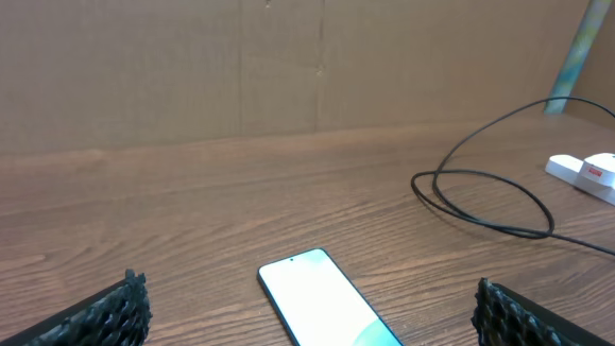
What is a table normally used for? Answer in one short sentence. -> It provides a flat surface for placing things on.
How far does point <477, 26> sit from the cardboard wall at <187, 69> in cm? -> About 58.5 centimeters
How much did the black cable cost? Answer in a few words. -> Can't tell from the photo.
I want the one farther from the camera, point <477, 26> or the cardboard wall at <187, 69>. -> Point <477, 26>
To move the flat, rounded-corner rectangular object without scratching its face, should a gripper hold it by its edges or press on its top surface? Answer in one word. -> Edges
